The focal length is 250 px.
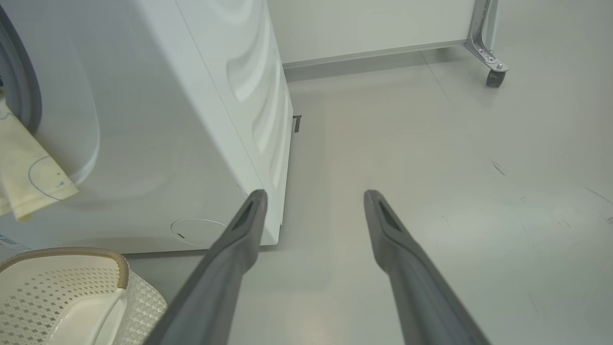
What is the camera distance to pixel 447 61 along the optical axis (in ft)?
2.656

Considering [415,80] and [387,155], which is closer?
[387,155]

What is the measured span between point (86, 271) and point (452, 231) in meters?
0.571

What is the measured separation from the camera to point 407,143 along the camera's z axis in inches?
22.40

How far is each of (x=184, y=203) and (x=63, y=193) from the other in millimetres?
124

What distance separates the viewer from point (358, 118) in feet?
2.174

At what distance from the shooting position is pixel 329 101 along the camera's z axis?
0.747 meters

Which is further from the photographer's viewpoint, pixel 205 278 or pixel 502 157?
pixel 502 157

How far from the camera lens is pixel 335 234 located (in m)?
0.426

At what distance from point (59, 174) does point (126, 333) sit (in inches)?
7.62

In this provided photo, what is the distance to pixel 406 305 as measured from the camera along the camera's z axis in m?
0.066

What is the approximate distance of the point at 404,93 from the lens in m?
0.720

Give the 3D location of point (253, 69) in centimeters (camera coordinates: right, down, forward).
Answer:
(-8.2, -15.6, 39.3)

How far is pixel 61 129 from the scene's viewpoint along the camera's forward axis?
249 millimetres

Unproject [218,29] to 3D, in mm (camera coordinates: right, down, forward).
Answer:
(-96, -154, 280)

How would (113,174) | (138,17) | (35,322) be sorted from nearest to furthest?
(138,17) → (113,174) → (35,322)

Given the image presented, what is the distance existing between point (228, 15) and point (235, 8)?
0.132 feet

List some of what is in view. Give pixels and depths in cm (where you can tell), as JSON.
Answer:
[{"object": "washing machine", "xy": [184, 120], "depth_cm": 22.4}, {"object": "grey gasket", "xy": [17, 69]}, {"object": "clothes", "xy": [17, 159]}]
